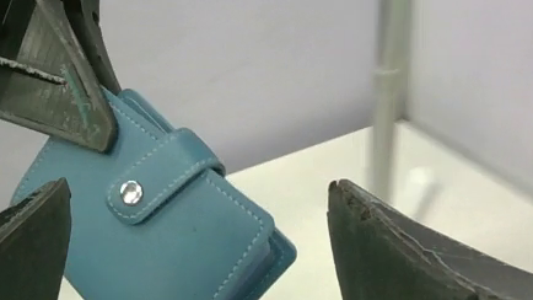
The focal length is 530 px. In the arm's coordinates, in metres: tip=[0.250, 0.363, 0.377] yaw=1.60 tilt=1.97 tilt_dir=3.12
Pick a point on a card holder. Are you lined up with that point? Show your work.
Card holder: pixel (178, 250)
Spot straight below the gripper: below the picture
Error right in the picture ≈ -0.013 m
Error up in the picture ≈ 0.030 m
Picture right, in the arm's axes = (cos(yaw), sin(yaw)) = (cos(1.60), sin(1.60)) = (-0.029, 1.000)
Picture up, in the arm's axes = (-sin(yaw), cos(yaw)) = (-1.000, -0.029)
Move = error right * picture right + error up * picture up = -0.013 * (-0.029, 1.000) + 0.030 * (-1.000, -0.029) = (-0.030, -0.014) m
New position = tip + move = (0.250, 0.363) + (-0.030, -0.014) = (0.220, 0.349) m
Distance to move = sqrt((-0.030)^2 + (-0.014)^2) = 0.033 m
Lined up (within 0.02 m)? 0.033 >= 0.02, so no
